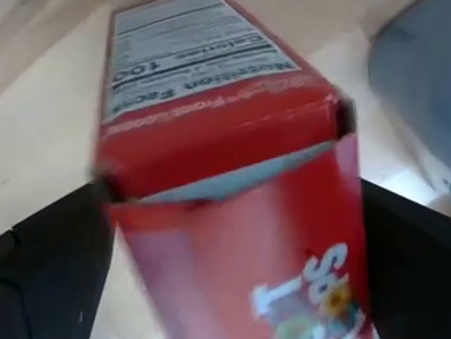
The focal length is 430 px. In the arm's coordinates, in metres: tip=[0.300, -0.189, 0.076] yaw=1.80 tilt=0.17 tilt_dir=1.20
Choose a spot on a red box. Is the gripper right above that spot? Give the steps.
Red box: at (234, 205)
Going straight down, the gripper lands at: (235, 198)
Offset right in the picture ≈ -0.010 m
Offset up in the picture ≈ 0.027 m
Picture right, in the arm's axes = (cos(yaw), sin(yaw)) = (cos(1.80), sin(1.80)) = (-0.227, 0.974)
Picture up, in the arm's axes = (-sin(yaw), cos(yaw)) = (-0.974, -0.227)
Move = offset right × picture right + offset up × picture up = -0.010 × (-0.227, 0.974) + 0.027 × (-0.974, -0.227) = (-0.024, -0.016) m
Goal = tip + move = (0.300, -0.189) + (-0.024, -0.016) = (0.276, -0.205) m
Length of the move = √((-0.024)² + (-0.016)²) = 0.029 m
Lined up (within 0.02 m)? 0.029 ≥ 0.02, so no
